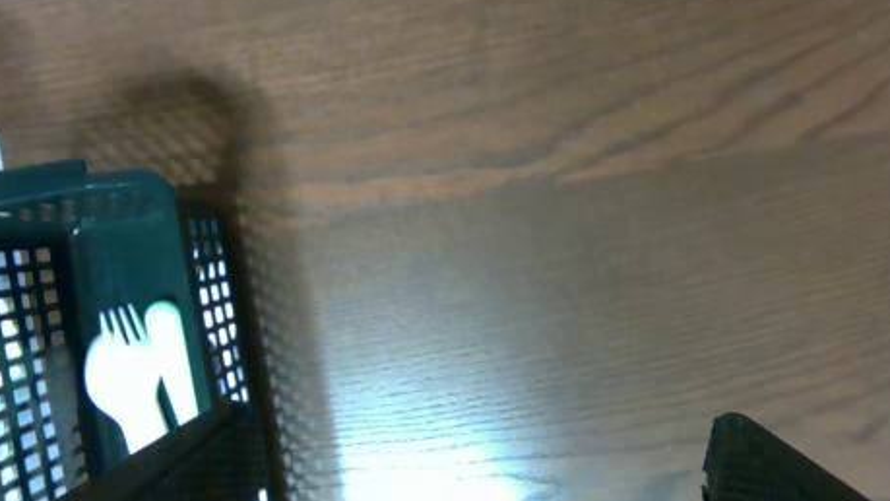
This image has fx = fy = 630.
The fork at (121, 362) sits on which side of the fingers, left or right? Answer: Left
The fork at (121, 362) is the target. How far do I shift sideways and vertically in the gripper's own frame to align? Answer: Left 216 mm, down 158 mm
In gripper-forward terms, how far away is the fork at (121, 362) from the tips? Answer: 233 mm
